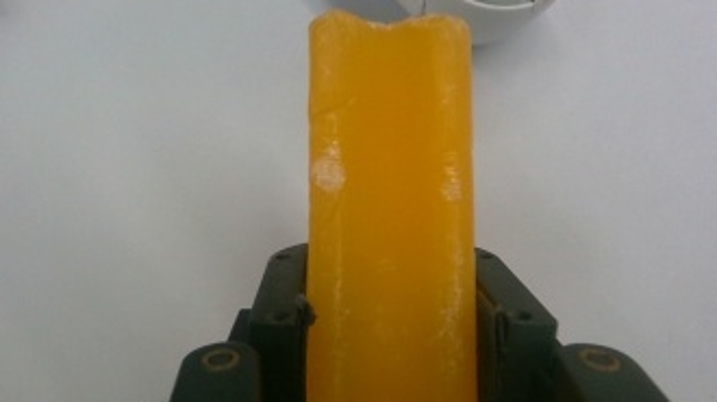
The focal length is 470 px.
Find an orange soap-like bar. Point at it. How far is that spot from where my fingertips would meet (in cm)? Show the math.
Where the fingertips would meet: pixel (377, 292), depth ≈ 11.2 cm
Orange soap-like bar: pixel (390, 281), depth ≈ 8.2 cm
Ahead = object depth − fingertip depth = 8.2 − 11.2 = -3.0 cm
Right of the fingertips ≈ 0.0 cm
Down from the fingertips ≈ -0.4 cm
Total distance = √(ahead² + right² + down²) = √((-3.0)² + 0.0² + (-0.4)²) = 3.0 cm
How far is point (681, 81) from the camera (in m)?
0.24
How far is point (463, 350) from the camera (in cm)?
8.2
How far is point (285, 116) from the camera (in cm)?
22.8
